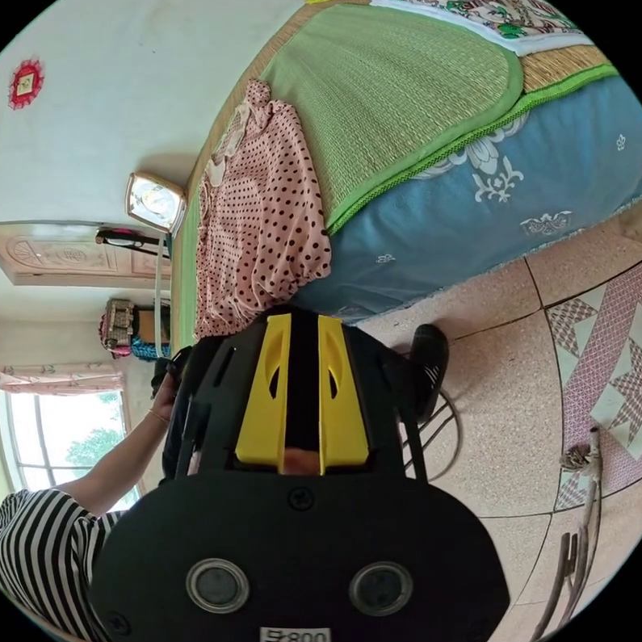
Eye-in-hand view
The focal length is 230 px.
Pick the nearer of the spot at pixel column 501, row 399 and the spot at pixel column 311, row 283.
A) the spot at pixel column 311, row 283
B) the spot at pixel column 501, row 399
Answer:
A) the spot at pixel column 311, row 283
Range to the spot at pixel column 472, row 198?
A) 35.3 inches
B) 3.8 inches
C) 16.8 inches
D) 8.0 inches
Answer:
D) 8.0 inches
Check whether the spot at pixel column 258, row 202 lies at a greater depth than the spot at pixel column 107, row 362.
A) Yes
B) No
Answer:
B) No
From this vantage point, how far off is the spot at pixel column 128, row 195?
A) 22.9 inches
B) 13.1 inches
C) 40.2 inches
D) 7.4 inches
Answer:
C) 40.2 inches
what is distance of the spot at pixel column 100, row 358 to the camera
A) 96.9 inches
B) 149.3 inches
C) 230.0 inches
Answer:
A) 96.9 inches
